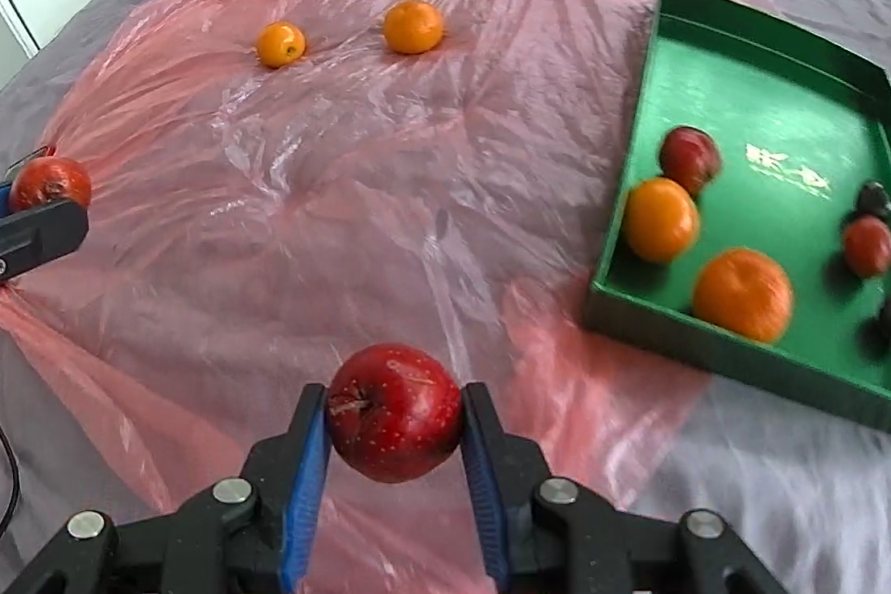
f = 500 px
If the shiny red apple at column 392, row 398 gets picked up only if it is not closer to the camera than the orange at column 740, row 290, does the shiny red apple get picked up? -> No
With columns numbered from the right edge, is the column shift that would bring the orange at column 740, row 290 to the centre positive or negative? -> Positive
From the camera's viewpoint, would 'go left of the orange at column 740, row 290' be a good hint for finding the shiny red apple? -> Yes
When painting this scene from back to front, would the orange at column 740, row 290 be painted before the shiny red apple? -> Yes
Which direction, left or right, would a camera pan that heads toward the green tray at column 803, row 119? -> Right
